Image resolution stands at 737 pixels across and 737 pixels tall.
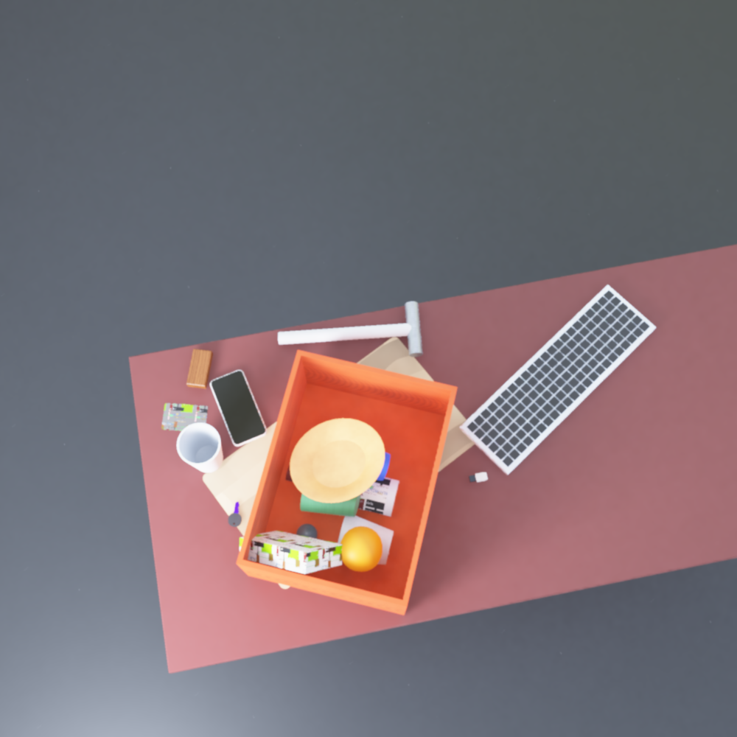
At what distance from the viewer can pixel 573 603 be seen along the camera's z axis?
2525 millimetres

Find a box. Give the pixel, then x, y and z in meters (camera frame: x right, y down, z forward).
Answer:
(294, 552), at (-0.125, 0.311, 1.669)

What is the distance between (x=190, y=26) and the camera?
10.157ft

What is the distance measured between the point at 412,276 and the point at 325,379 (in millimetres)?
971

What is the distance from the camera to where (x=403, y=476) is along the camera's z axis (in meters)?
1.91

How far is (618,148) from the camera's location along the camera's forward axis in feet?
9.67

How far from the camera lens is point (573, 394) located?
1.94 meters

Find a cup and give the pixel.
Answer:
(200, 447)

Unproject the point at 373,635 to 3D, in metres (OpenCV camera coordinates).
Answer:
(0.012, 0.677, 2.501)

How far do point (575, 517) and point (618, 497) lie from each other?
3.70 inches

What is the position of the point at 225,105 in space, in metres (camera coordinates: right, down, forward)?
(-0.436, -0.801, 3.003)

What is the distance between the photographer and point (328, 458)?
178.9 centimetres

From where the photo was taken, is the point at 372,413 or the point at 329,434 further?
the point at 372,413

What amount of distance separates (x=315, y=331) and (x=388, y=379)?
239mm

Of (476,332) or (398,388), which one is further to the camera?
(476,332)

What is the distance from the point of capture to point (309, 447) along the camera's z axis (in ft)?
5.91

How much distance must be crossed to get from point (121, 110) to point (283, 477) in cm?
158.9

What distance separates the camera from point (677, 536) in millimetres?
1870

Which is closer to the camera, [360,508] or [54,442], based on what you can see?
[360,508]
